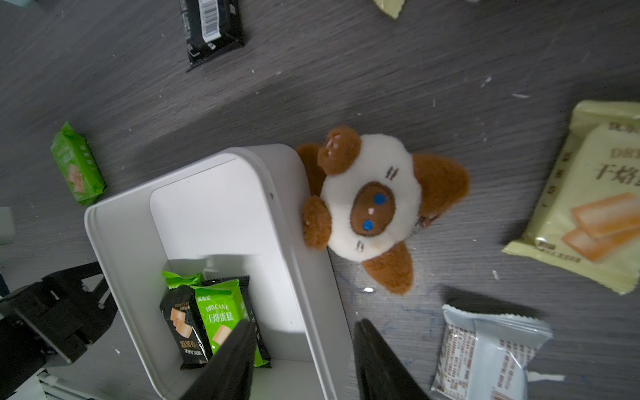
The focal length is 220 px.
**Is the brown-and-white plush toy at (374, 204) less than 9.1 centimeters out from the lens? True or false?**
false

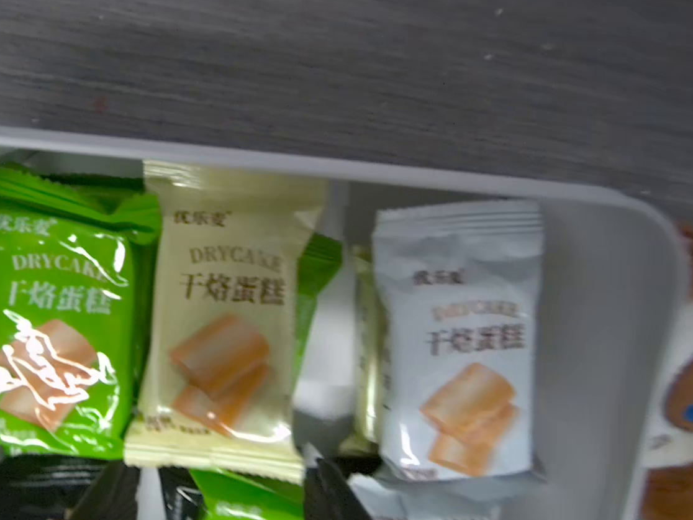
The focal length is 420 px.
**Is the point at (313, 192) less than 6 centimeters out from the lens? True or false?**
false

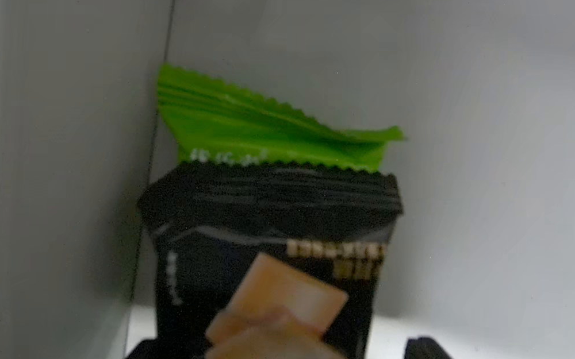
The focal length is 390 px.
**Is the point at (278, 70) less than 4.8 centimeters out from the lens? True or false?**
false

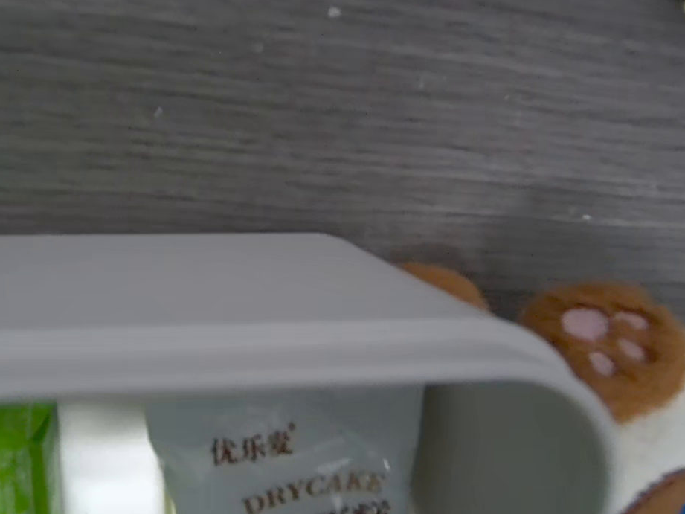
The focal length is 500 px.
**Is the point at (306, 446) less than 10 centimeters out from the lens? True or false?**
true

